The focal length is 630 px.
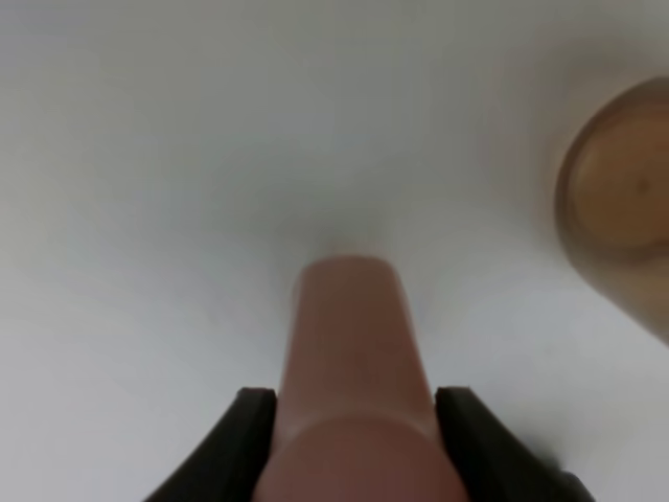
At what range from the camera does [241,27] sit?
153 mm

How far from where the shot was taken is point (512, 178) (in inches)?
6.73

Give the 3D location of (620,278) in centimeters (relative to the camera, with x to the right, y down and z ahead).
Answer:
(8.1, 0.9, 18.2)

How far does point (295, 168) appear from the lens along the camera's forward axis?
165 millimetres

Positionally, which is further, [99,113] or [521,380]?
[521,380]

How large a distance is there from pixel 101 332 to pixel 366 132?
0.290ft

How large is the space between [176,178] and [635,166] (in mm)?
122

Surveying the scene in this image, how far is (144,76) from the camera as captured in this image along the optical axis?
6.08 inches

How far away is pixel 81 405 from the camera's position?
17.8 centimetres

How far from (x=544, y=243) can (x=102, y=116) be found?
120 mm

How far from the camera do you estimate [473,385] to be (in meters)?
0.19

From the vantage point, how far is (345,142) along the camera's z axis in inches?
6.47

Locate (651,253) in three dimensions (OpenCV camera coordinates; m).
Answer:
(0.090, 0.001, 0.182)

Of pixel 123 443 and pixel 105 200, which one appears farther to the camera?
pixel 123 443

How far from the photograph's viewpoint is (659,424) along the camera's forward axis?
0.20 meters

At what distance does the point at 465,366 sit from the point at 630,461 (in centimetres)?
6.6

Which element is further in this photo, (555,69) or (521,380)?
(521,380)

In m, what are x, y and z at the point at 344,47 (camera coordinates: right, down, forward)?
(0.003, -0.049, 0.157)

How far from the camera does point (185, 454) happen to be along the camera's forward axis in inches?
7.30

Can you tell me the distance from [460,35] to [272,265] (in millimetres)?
76

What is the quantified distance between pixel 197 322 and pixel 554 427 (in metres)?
0.11
